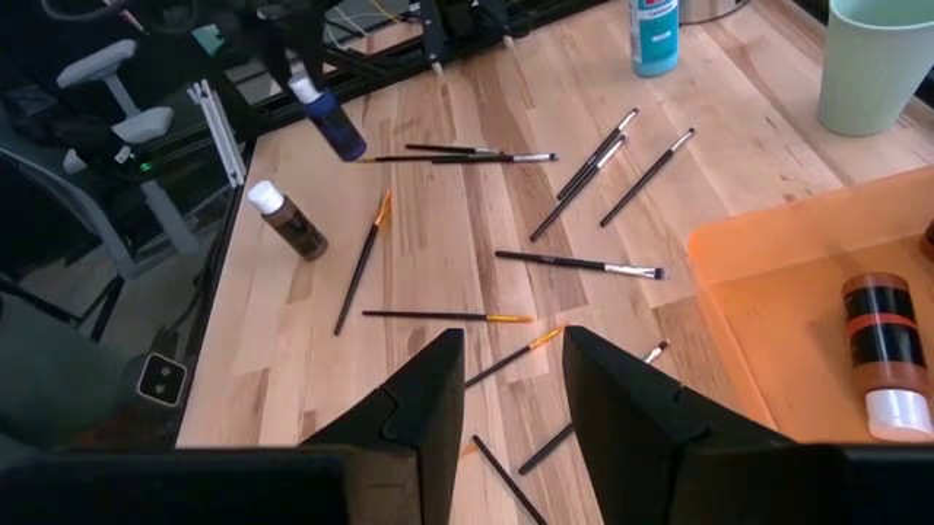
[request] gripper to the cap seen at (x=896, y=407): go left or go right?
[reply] Right.
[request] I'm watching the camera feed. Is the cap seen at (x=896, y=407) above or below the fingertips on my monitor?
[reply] Below.
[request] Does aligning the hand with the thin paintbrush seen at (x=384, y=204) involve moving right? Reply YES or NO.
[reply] NO.
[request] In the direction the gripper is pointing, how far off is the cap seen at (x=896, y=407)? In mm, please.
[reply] 117mm.
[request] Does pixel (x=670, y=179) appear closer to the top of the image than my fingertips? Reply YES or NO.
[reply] YES.
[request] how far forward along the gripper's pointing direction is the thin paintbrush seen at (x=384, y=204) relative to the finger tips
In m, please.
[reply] 0.427m.
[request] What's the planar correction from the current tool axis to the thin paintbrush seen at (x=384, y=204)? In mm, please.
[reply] Left by 117mm and down by 71mm.
